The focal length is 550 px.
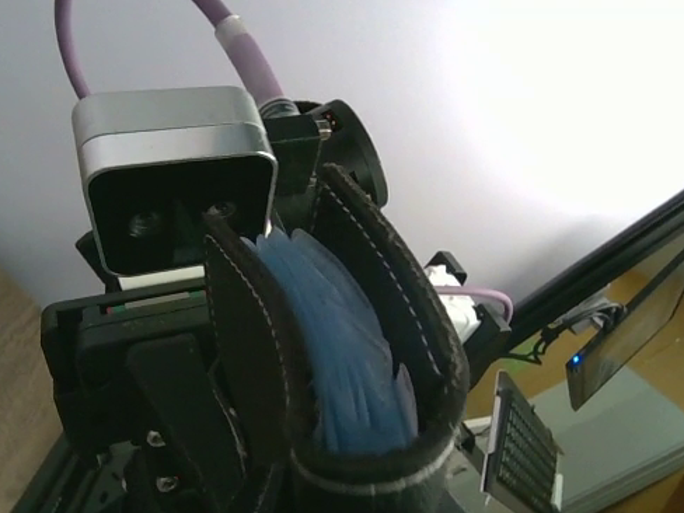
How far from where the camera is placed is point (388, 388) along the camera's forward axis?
2.84 inches

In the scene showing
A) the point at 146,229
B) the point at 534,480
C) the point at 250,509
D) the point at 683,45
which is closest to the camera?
the point at 250,509

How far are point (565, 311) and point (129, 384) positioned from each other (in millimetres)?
753

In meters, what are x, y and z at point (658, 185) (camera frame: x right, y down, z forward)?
(0.453, -0.101, 0.792)

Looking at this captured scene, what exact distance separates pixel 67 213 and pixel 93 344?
63.5 centimetres

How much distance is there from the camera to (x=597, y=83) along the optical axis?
73.3 cm

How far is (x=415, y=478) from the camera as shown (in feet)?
0.198

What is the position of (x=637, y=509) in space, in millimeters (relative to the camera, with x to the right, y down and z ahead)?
(1869, 1600, 3356)

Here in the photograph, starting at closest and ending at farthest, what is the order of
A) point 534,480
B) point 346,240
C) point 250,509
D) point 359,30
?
point 250,509 < point 346,240 < point 359,30 < point 534,480

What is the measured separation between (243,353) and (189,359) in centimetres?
5.5

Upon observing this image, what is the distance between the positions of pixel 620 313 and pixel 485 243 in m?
0.202

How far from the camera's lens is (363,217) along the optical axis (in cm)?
9.1

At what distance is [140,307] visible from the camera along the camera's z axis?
165 mm

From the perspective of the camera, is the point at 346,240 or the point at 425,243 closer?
the point at 346,240

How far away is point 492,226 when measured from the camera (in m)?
0.786

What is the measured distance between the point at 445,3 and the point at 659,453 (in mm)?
3535

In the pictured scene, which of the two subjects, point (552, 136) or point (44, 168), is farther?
point (552, 136)

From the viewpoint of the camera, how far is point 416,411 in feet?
0.225

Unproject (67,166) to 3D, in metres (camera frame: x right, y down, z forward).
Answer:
(-0.346, -0.114, 0.695)

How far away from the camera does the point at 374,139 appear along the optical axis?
73.3 centimetres

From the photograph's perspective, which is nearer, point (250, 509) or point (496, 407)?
point (250, 509)

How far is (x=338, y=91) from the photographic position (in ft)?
2.323

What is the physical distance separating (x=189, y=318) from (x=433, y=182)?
63.0cm
